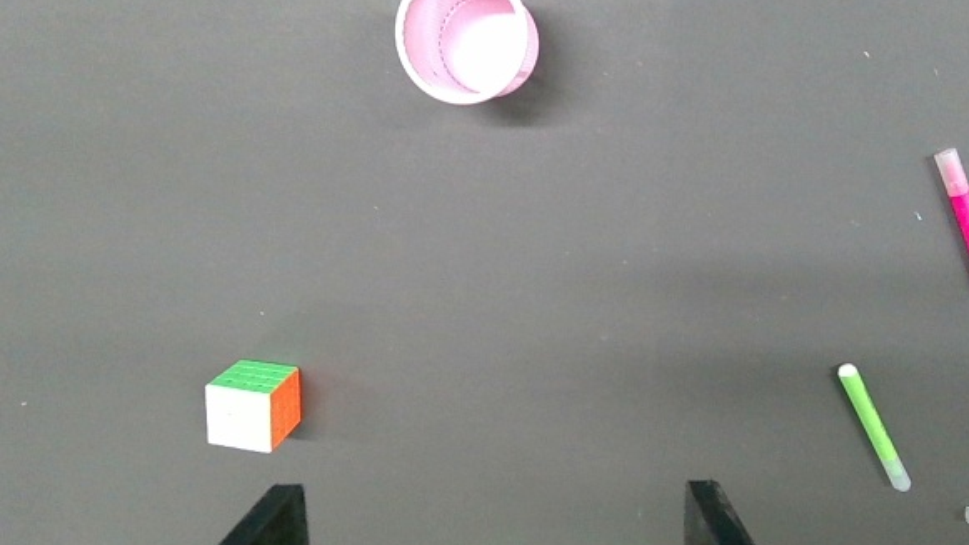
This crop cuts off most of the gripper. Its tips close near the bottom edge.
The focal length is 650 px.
Input: fingertips to the pink cup, full move in tool frame pls
(Unit: cm)
Output: left 4.7, up 22.6, forward 34.8
